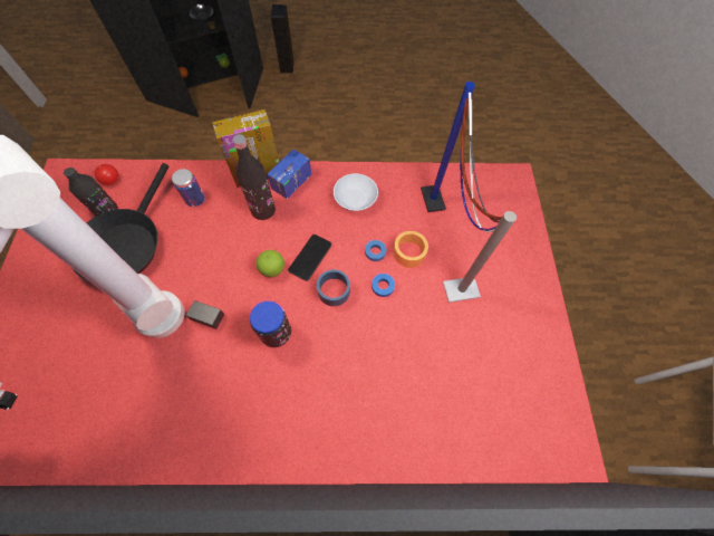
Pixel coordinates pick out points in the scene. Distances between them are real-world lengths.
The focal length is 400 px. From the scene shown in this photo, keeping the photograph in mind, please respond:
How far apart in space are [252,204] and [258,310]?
35.0cm

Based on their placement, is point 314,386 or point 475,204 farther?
point 314,386

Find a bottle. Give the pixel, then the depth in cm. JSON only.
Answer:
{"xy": [253, 181], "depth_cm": 104.7}

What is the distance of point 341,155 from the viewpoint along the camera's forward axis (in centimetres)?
232.3

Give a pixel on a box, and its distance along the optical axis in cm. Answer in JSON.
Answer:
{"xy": [254, 137], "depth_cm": 111.3}

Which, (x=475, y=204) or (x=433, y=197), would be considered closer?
(x=475, y=204)

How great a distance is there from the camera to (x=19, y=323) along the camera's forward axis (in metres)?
1.06

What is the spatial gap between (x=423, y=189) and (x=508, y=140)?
144.2 cm

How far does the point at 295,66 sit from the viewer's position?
2644 mm

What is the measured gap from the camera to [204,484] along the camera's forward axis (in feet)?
2.97

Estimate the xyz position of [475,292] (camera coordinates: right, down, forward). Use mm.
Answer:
(331, 67, 1108)

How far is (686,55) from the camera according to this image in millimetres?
2108

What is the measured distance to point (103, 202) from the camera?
45.36 inches

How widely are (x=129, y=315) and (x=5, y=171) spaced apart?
479 mm

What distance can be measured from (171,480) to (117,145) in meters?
2.09

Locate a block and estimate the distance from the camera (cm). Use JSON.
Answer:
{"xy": [205, 314], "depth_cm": 104.0}

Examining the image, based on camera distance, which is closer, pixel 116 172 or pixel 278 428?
pixel 278 428

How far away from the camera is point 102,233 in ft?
3.86

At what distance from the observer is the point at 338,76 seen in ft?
8.57

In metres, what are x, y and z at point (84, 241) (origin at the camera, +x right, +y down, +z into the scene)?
(-0.479, -0.046, 0.698)
